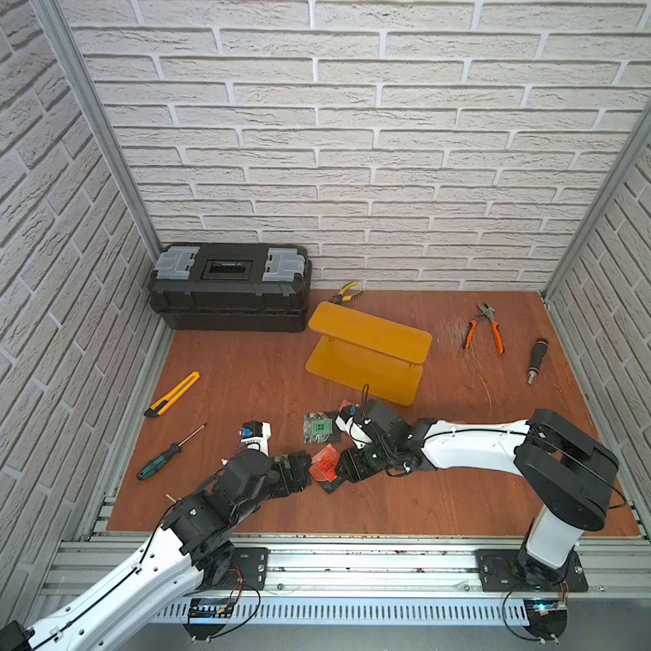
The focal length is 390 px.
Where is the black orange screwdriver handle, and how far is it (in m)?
(540, 349), 1.078 m
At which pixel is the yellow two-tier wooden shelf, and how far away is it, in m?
(358, 350), 0.942 m
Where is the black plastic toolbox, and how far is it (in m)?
(209, 285), 1.007 m
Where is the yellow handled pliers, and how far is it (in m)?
(340, 297), 1.211 m
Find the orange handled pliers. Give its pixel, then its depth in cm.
(486, 312), 116.7 cm
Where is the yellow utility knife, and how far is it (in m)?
(158, 408), 0.961 m
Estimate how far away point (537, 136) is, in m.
0.903
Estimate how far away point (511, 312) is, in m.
1.192
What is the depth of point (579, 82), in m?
0.814
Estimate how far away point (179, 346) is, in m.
1.107
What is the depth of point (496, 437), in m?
0.541
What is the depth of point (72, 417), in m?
0.803
